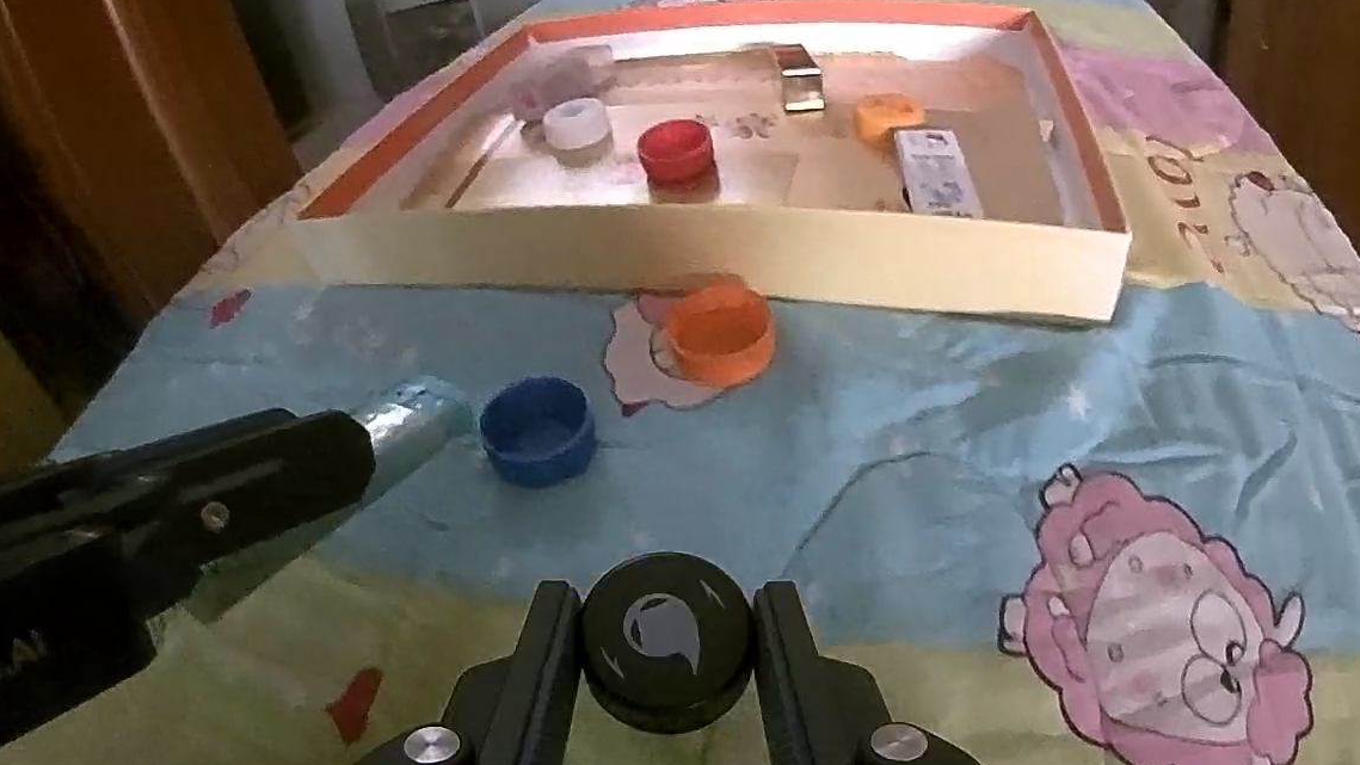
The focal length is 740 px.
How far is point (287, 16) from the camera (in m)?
2.305
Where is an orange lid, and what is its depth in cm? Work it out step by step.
Pixel: (721, 335)
Edge pixels: (673, 356), (771, 314)
Apparent size = sqrt((771 - 673)^2 + (356 - 314)^2) = 107 px
Physical size ≈ 3.0 cm
Depth = focal length * physical size / apparent size = 740 * 3.0 / 107 = 20.7 cm
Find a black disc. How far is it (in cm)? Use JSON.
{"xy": [662, 627], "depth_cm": 11.4}
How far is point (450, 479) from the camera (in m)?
0.197
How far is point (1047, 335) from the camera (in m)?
0.192
